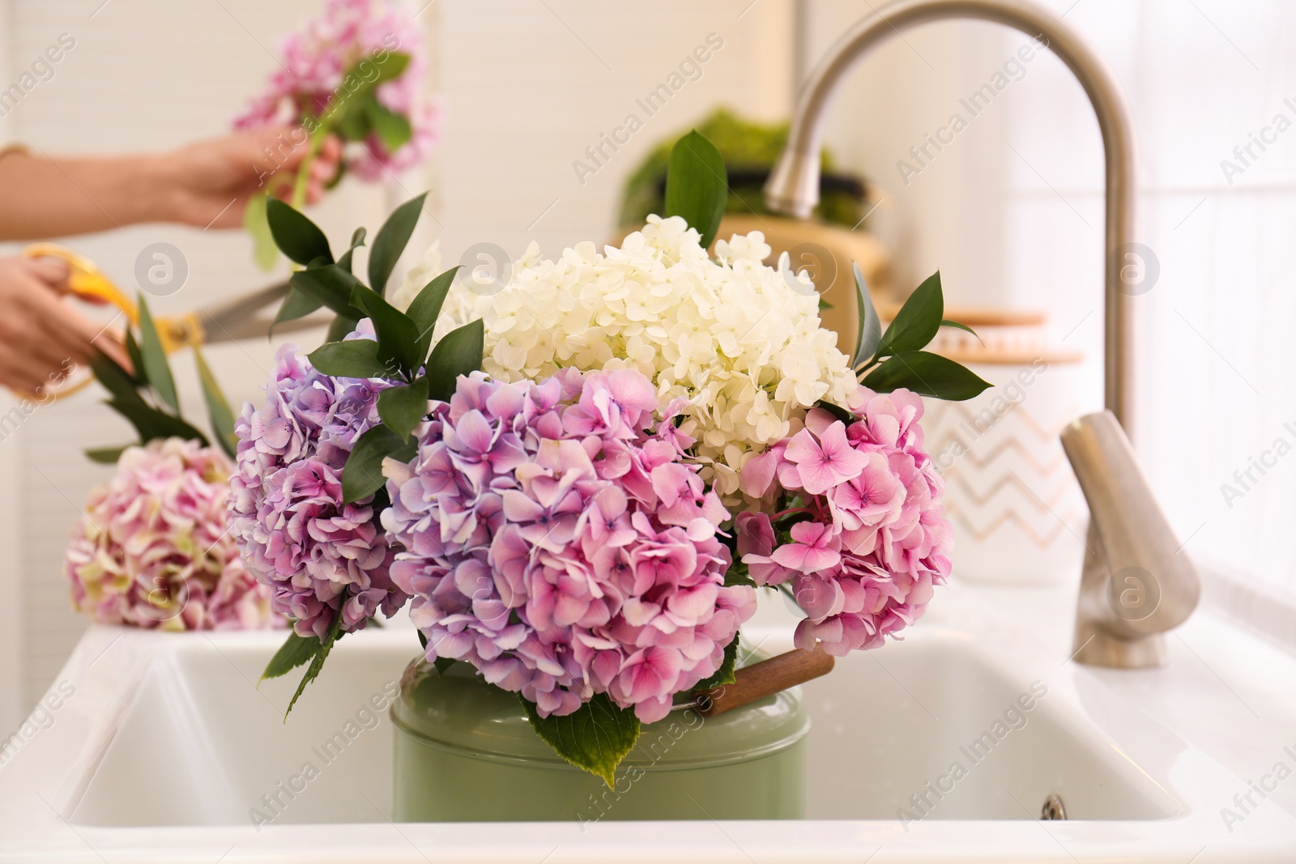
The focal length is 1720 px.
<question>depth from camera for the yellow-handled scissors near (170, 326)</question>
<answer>1209 millimetres or so.</answer>
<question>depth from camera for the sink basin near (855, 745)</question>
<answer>880 millimetres or so.</answer>
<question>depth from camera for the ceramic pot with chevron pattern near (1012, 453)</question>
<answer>1072 millimetres or so.</answer>
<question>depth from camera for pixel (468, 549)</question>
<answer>605 millimetres or so.</answer>
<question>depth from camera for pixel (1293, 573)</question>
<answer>906 millimetres or so.</answer>
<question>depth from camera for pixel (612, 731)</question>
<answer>625 millimetres or so.</answer>
